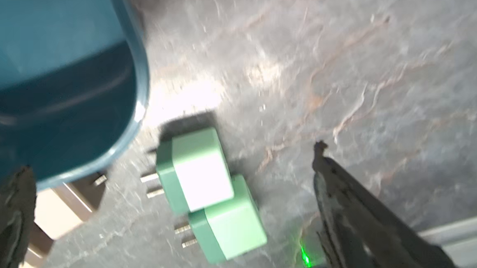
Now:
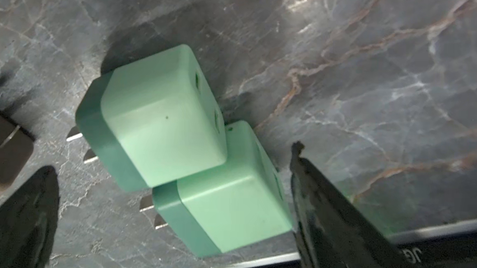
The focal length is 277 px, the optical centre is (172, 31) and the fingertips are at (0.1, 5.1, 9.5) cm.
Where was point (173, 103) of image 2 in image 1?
[212, 161]
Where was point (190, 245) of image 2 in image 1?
[207, 253]
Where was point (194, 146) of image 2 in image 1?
[219, 186]
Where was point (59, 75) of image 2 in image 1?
[135, 140]
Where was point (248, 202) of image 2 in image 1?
[245, 222]
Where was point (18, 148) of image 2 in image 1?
[100, 186]
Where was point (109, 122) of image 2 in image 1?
[175, 166]
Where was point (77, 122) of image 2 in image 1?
[155, 167]
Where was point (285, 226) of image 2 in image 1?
[264, 239]
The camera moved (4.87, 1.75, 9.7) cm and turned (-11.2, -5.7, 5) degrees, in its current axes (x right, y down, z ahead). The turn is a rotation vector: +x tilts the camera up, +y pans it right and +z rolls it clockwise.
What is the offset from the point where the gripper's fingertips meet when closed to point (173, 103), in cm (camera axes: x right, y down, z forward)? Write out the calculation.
In image 1: (212, 161)
Lens distortion: small
Without the rotation = (212, 161) rotated by (11.2, 5.7, -5) degrees = (245, 97)
Shift in x = 245 - 173 = 72 px
Pixels from centre = 245 - 172 = 73 px
Depth = (focal length · move right - pixels from centre · move ahead) / shift = (277 · 4.87 - 73 · 9.7) / 72 = (1348.99 - 708.1) / 72 = 640.89 / 72 = 8.9 cm
Right of the camera = (x - centre x) · depth / focal length = (173 - 172) · 8.9 / 277 = 0.0 cm
Down from the camera = (y - centre y) · depth / focal length = (103 - 31) · 8.9 / 277 = 2.3 cm
From the fingertips = (right, down, depth) - fingertips = (0.0, 2.3, 8.9) - (0.1, 5.1, 9.5) = (-0.1, -2.8, -0.6) cm
Between the fingers? no
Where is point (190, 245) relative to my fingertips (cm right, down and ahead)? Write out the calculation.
In image 1: (207, 253)
Lens distortion: small
Without the rotation = (207, 253) rotated by (11.2, 5.7, -5) degrees = (245, 174)
Shift in y = 174 - 245 = -71 px
Pixels from centre = 174 - 31 = 143 px
Depth = (focal length · move down - pixels from centre · move ahead) / shift = (277 · 1.75 - 143 · 9.7) / (-71) = (484.75 - 1387.1) / (-71) = -902.35 / (-71) = 12.7 cm
Right of the camera ≈ 0.8 cm
Down from the camera ≈ 9.2 cm
From the fingertips = (right, down, depth) - fingertips = (0.8, 9.2, 12.7) - (0.1, 5.1, 9.5) = (0.7, 4.1, 3.2) cm
Between the fingers? no
